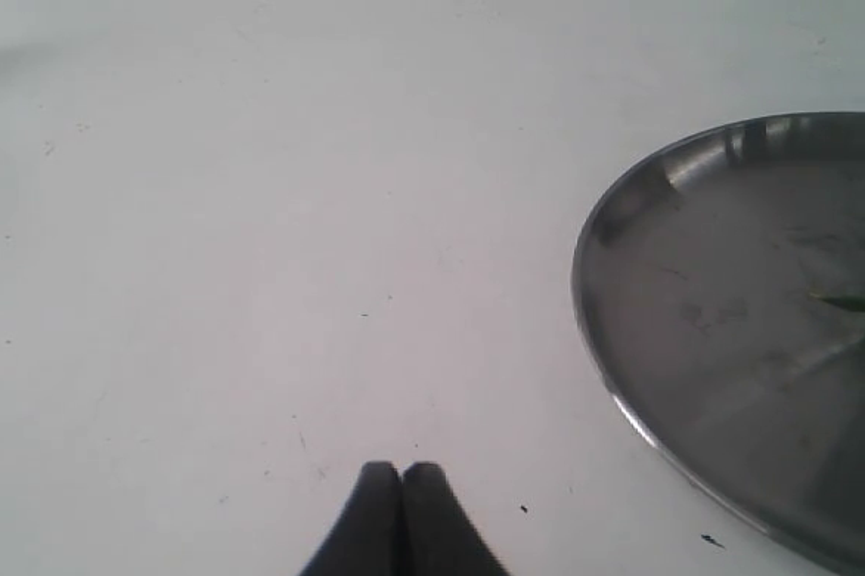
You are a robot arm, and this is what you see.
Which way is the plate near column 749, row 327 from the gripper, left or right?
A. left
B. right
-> B
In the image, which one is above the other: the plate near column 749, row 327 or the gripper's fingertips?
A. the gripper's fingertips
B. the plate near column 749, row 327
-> B
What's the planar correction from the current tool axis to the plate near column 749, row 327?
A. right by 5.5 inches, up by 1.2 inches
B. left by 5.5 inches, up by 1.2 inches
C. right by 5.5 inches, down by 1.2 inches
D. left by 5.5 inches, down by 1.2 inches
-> C
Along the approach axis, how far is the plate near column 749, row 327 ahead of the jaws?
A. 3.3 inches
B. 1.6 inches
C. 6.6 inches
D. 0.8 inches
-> C
